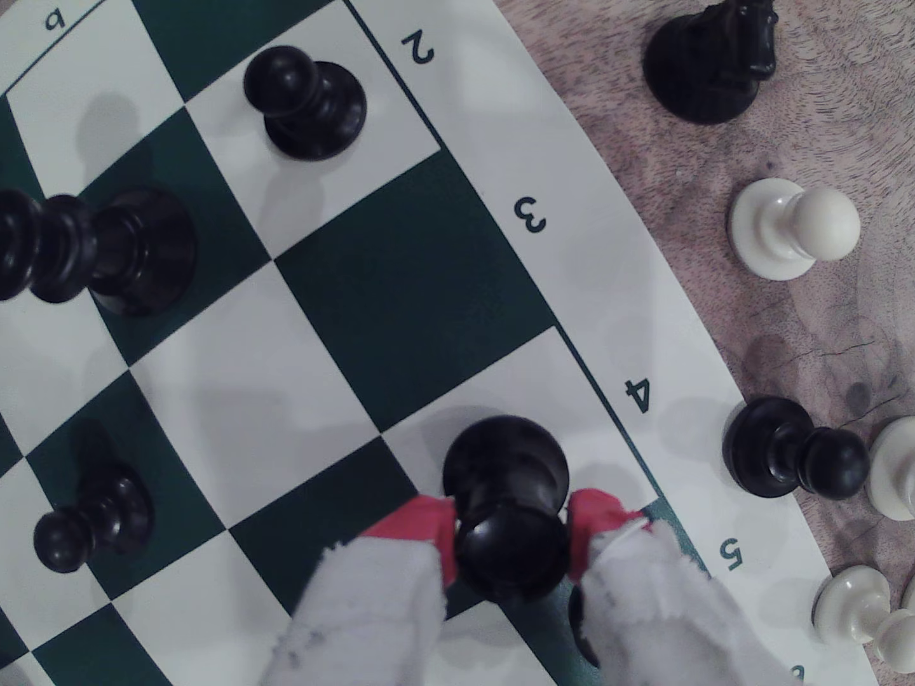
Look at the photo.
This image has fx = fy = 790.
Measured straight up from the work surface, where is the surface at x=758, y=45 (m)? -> 0.036 m
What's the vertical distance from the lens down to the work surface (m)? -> 0.140 m
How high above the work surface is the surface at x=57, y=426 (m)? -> 0.000 m
